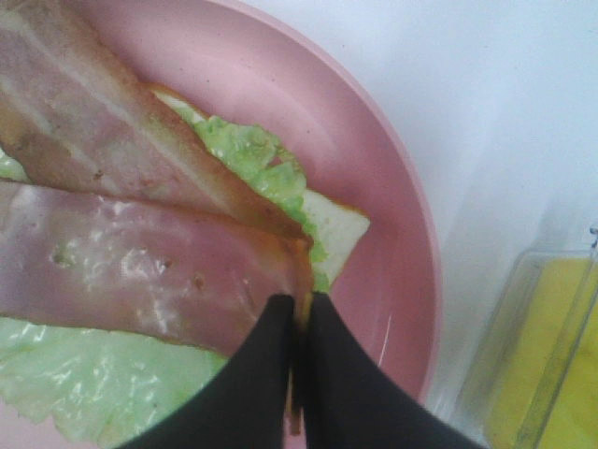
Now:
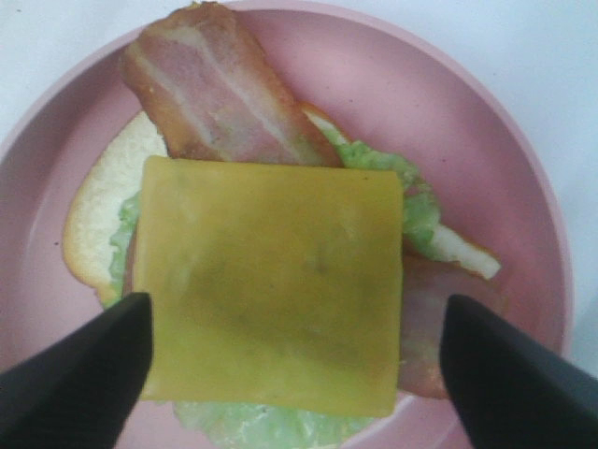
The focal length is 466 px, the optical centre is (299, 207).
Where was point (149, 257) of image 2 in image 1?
out of view
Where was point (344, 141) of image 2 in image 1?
[200, 118]
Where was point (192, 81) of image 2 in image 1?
[19, 68]
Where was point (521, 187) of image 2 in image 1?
[377, 144]
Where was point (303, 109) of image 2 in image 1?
[149, 88]
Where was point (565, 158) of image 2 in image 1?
[418, 116]
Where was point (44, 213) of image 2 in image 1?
out of view
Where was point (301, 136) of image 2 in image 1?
[151, 115]
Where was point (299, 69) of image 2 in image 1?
[146, 51]
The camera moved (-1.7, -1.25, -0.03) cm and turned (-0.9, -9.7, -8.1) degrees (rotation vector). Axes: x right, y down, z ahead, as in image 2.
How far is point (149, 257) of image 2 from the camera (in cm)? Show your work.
Same point in image 1: out of view, so can't triangulate
Depth ≈ 14.6 cm
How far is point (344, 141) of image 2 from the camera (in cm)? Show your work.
Same point in image 1: (200, 118)
Lens distortion: small
Corrected for the turn = (200, 118) rotated by (0.9, 9.7, 8.1) degrees = (294, 105)
Disparity in x = 294 − 344 = -50 px
Pixels from centre = 294 − 299 = -5 px
Depth = (focal length × move right − pixels from centre × move ahead) ÷ disparity = (466 × (-1.7) − (-5) × (-0.03)) ÷ (-50) = (-792.2 − 0.15) ÷ (-50) = -792.35 ÷ (-50) = 15.8 cm
